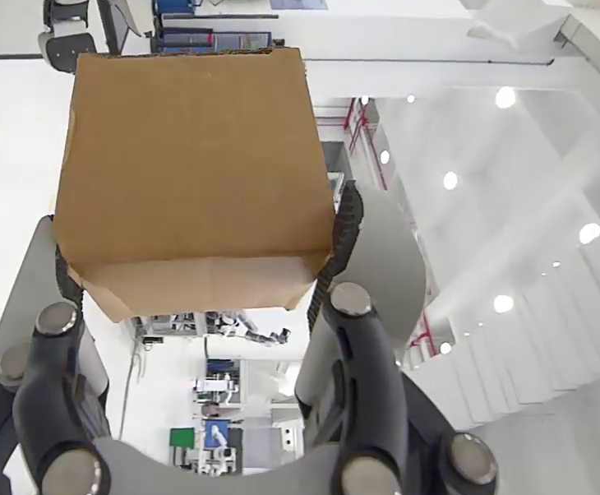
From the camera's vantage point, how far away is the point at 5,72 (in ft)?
5.784

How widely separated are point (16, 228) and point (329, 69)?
14.287 ft

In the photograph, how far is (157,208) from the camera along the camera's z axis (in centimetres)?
10.2

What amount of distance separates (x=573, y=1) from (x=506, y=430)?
480.0 centimetres

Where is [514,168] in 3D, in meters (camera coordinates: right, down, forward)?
(2.479, -0.921, 4.976)

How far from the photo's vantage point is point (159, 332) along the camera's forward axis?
4.542m

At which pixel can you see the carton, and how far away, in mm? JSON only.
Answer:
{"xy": [191, 167], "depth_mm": 108}

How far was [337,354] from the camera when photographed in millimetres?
86

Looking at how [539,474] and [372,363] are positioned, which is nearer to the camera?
[372,363]

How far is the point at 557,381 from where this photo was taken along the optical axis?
13.859 ft

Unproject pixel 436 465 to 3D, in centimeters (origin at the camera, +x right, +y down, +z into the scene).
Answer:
(2.4, 4.0, 7.8)

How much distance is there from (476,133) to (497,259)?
1.711 meters

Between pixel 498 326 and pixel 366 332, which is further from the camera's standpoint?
pixel 498 326

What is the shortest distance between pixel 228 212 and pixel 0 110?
2.309 metres

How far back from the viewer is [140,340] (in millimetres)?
4665

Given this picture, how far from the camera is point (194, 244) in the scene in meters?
0.101

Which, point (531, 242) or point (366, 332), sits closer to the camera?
point (366, 332)

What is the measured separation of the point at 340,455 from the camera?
0.223 feet
